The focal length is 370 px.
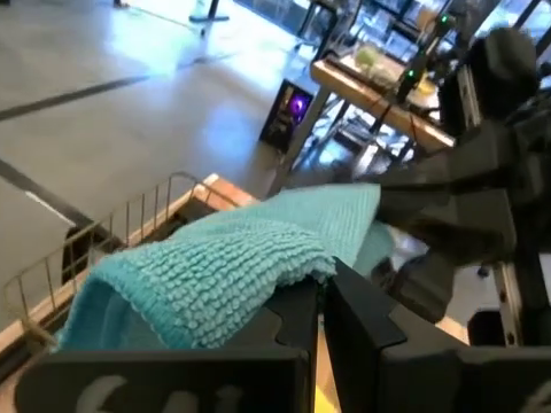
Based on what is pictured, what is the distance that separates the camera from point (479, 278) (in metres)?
2.35

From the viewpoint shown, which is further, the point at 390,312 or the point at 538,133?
the point at 538,133

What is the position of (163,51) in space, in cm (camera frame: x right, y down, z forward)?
(-96.6, -134.3, 322.5)

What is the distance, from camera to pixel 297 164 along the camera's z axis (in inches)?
96.36

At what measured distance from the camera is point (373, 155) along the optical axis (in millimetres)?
2806

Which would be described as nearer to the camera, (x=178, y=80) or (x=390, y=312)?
(x=390, y=312)

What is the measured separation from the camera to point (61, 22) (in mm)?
2883

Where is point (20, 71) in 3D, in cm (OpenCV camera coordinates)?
(-150.7, -79.6, 220.7)

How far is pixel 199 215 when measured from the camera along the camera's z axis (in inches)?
24.70

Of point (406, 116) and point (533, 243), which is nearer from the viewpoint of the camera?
point (533, 243)

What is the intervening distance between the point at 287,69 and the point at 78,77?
7.514 feet

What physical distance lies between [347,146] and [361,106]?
1164 mm

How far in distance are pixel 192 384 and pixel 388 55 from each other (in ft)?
8.71

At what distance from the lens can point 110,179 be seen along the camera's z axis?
1823 millimetres

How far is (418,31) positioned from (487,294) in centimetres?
210.1

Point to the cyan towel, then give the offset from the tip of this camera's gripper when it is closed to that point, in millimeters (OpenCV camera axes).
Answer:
(295, 266), offset (-8, -6, -23)

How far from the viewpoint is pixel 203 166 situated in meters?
2.18

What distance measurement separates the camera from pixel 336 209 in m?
0.16
